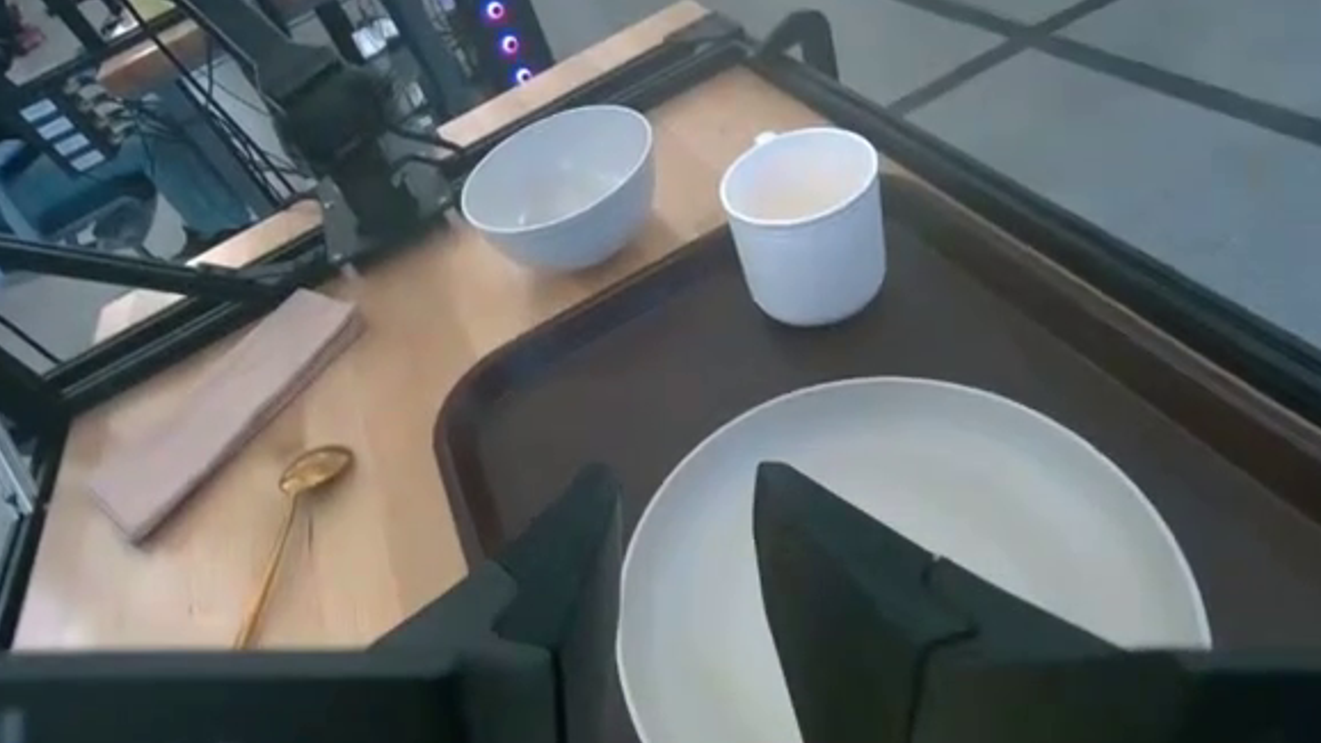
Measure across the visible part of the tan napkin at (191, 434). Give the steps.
True span: about 23.6 cm
Endpoints: (108, 513), (335, 300)
Apparent span = sqrt((335 - 108)^2 + (513 - 300)^2) = 311 px
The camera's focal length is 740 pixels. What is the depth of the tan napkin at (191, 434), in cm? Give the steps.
Depth = focal length * true span / apparent span = 740 * 23.6 / 311 = 56.2 cm
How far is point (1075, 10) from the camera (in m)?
2.191
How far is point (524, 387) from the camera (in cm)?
50.4
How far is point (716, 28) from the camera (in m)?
0.736
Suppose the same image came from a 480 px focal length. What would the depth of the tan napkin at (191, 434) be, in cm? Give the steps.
Depth = focal length * true span / apparent span = 480 * 23.6 / 311 = 36.4 cm
